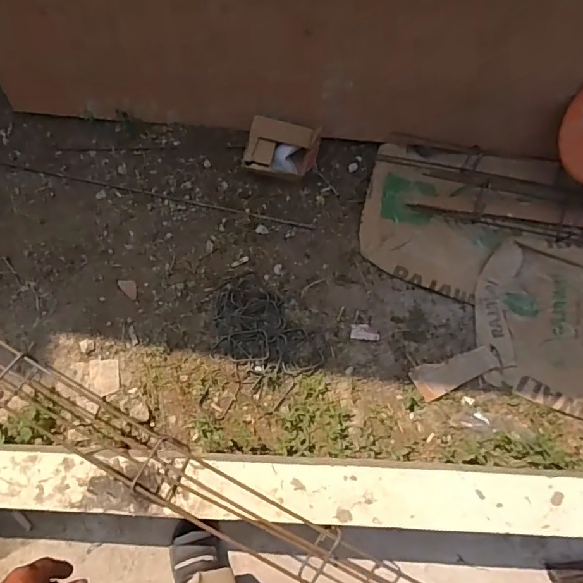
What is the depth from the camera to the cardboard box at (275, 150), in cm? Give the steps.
Opposite edges: (247, 142), (316, 158)
True size parallel to the image plane: about 19.0 cm
Size in the image = sqrt((316 - 247)^2 + (158 - 142)^2) = 71 px
Focal length: about 470 px
Distance = focal length * true size / size in the image = 470 * 19.0 / 71 = 125.8 cm
